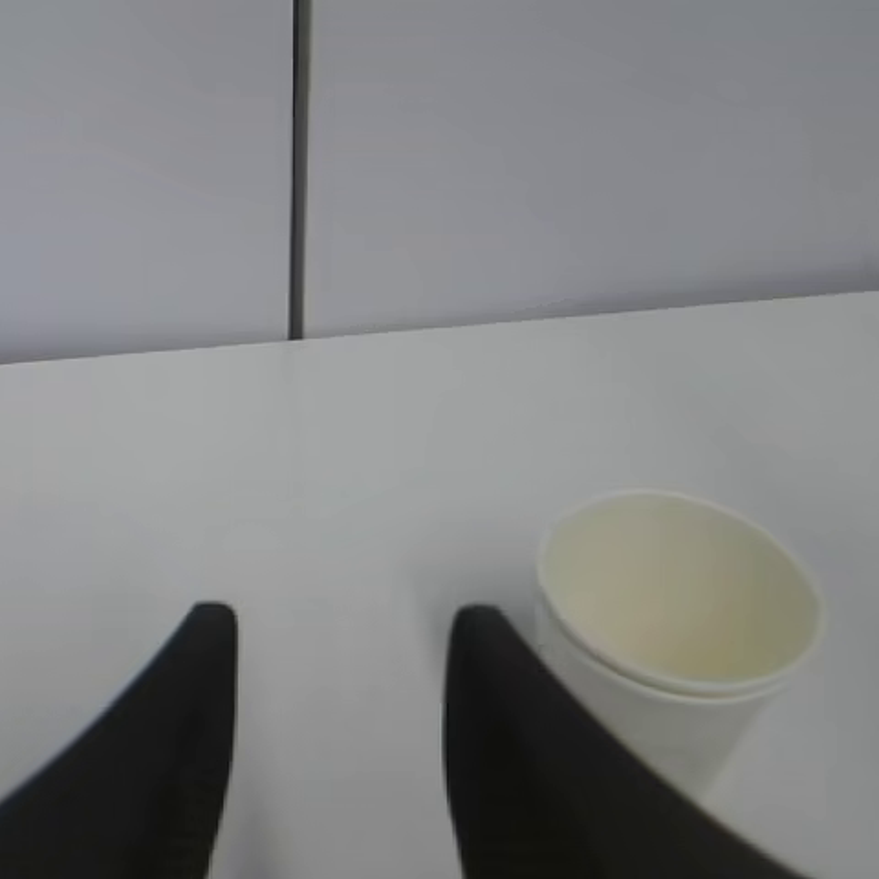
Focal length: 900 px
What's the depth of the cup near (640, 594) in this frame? approx. 29.2cm
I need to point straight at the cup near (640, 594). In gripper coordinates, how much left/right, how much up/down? right 9.5cm, then down 8.7cm
